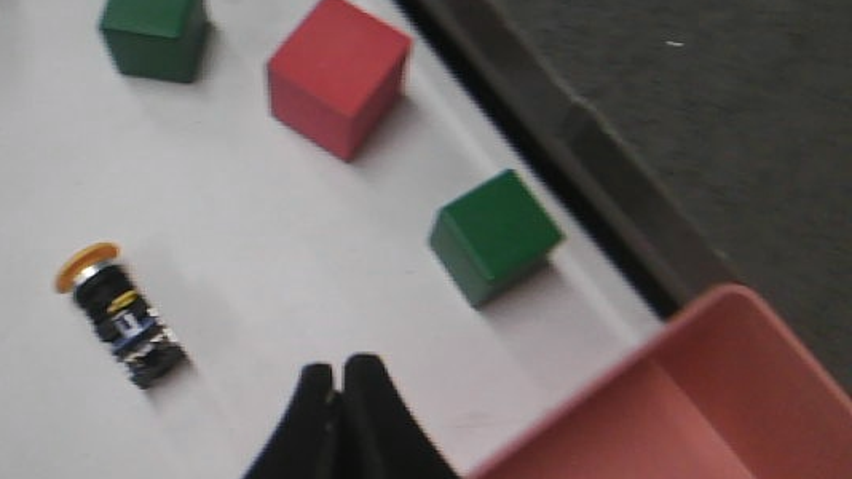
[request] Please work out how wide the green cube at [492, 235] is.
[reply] About 61mm.
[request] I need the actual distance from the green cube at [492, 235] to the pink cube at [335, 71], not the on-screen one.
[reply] approx 122mm
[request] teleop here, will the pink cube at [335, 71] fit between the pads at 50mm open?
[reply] Nope.
